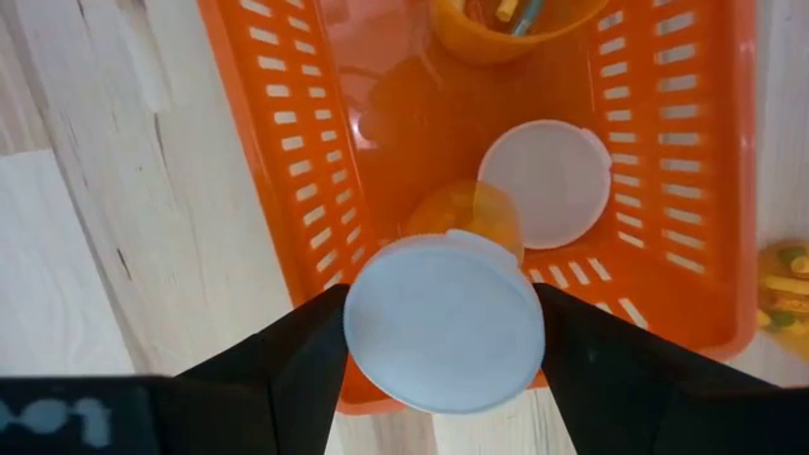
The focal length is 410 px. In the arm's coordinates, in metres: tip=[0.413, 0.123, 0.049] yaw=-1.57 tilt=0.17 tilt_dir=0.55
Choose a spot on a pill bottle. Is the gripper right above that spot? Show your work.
Pill bottle: at (441, 321)
Going straight down, the gripper lands at: (445, 302)
Gap right in the image ≈ -0.001 m
Gap up in the image ≈ 0.008 m, ignoring height (the point only appears below the landing spot because of the viewpoint)
Image right, in the arm's axes = (cos(yaw), sin(yaw)) = (cos(-1.57), sin(-1.57)) = (0.001, -1.000)
Image up, in the arm's axes = (-sin(yaw), cos(yaw)) = (1.000, 0.001)
Move = gap right × image right + gap up × image up = -0.001 × (0.001, -1.000) + 0.008 × (1.000, 0.001) = (0.008, 0.001) m
New position = tip + move = (0.413, 0.123) + (0.008, 0.001) = (0.421, 0.124) m
Length of the move = √(0.008² + 0.001²) = 0.008 m
Lined up (within 0.02 m)? 0.008 < 0.02, so yes
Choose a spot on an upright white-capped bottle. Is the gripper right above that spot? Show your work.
Upright white-capped bottle: at (544, 183)
Going straight down, the gripper lands at: (445, 302)
Gap right in the image ≈ 0.033 m
Gap up in the image ≈ 0.028 m
Image right, in the arm's axes = (cos(yaw), sin(yaw)) = (cos(-1.57), sin(-1.57)) = (0.001, -1.000)
Image up, in the arm's axes = (-sin(yaw), cos(yaw)) = (1.000, 0.001)
Move = gap right × image right + gap up × image up = 0.033 × (0.001, -1.000) + 0.028 × (1.000, 0.001) = (0.028, -0.033) m
New position = tip + move = (0.413, 0.123) + (0.028, -0.033) = (0.441, 0.090) m
Length of the move = √(0.028² + (-0.033)²) = 0.043 m
Lined up (within 0.02 m)? 0.043 ≥ 0.02, so no
